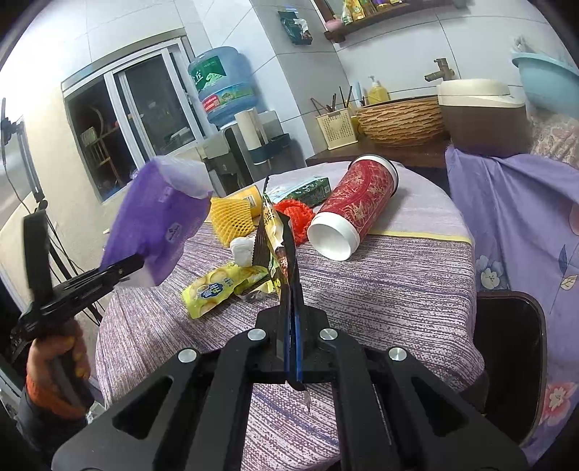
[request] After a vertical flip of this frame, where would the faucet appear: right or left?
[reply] right
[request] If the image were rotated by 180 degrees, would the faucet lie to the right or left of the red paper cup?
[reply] left
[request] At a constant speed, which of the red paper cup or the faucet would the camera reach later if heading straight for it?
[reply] the faucet
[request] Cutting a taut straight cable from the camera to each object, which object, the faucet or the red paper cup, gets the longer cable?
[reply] the faucet
